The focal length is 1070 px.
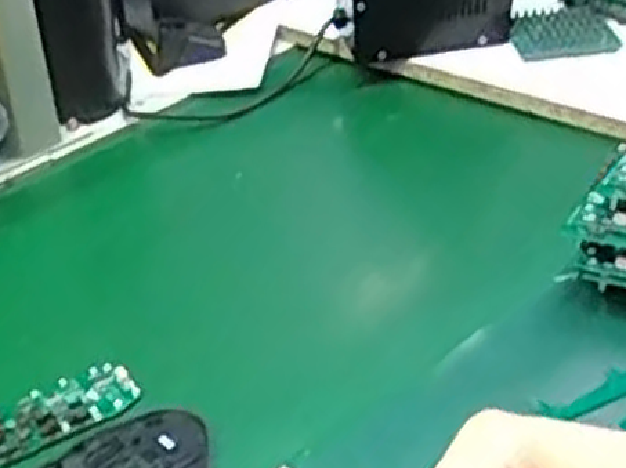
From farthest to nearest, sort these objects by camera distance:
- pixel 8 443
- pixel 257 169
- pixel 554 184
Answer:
pixel 257 169 → pixel 554 184 → pixel 8 443

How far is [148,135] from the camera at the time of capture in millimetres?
877

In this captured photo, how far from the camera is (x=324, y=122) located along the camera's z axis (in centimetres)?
87.9

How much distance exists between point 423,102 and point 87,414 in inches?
17.46

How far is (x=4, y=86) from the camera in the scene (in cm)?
81.4

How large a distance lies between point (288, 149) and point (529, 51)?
0.24 metres

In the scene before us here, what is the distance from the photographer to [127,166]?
2.805 feet

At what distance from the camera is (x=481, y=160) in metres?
0.82

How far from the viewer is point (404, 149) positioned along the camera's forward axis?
2.845 feet

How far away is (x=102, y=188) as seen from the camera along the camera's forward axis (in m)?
0.84

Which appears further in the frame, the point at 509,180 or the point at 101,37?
the point at 101,37

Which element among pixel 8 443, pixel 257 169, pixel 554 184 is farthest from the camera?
pixel 257 169

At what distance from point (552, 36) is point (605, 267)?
0.36 m

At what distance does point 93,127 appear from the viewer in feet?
2.92

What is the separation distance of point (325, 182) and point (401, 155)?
73mm

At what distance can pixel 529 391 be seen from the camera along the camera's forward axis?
1.858ft

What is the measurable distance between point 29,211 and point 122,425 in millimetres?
301

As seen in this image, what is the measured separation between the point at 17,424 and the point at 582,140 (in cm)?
44.8

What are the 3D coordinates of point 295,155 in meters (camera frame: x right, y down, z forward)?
(-0.014, -0.062, 0.845)

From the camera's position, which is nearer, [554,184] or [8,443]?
[8,443]

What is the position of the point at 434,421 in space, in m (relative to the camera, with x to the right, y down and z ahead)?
(0.062, 0.097, 0.564)

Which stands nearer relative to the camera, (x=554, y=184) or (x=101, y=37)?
(x=554, y=184)

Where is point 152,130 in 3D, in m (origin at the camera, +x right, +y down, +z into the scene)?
(-0.132, -0.086, 0.880)
